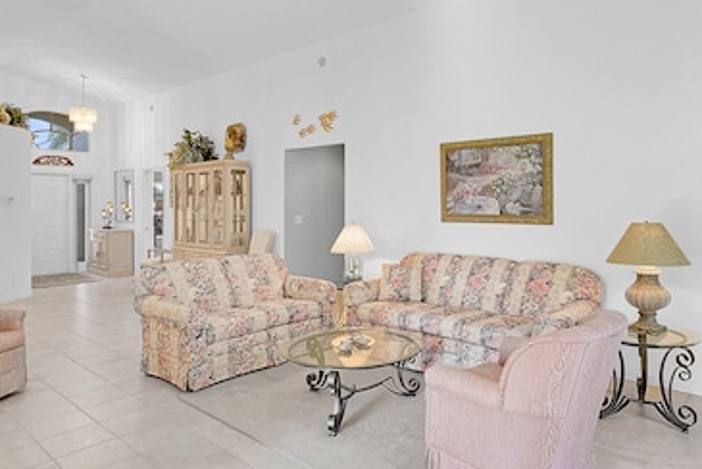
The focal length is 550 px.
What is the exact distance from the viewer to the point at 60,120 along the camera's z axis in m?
11.0

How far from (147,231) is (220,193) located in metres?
3.03

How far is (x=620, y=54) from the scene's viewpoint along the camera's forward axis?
3820 millimetres

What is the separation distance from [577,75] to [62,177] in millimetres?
9911

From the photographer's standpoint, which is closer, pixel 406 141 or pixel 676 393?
pixel 676 393

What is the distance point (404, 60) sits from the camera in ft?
17.8

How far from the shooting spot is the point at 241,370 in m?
4.46

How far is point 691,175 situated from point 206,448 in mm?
3502

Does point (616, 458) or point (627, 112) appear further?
point (627, 112)

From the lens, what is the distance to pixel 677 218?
11.7 ft

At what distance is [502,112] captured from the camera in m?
4.61

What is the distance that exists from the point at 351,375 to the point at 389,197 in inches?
78.4

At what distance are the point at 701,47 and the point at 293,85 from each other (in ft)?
15.4

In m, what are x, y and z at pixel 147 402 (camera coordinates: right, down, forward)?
(-1.35, 1.13, 4.01)

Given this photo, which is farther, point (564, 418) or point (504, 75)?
point (504, 75)

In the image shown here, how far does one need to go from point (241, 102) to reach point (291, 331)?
4.17 m

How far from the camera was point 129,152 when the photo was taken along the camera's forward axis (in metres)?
10.8

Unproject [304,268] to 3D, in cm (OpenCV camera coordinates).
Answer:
(-58, 44, 760)

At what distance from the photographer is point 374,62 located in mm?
5740

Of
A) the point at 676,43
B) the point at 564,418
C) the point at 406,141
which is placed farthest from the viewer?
the point at 406,141

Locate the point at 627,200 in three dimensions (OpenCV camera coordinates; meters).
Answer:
(2.07, -0.25, 3.85)

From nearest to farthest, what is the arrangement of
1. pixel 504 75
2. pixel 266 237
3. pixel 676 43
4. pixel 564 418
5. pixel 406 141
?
pixel 564 418 → pixel 676 43 → pixel 504 75 → pixel 406 141 → pixel 266 237

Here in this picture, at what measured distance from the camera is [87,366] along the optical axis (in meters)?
4.96
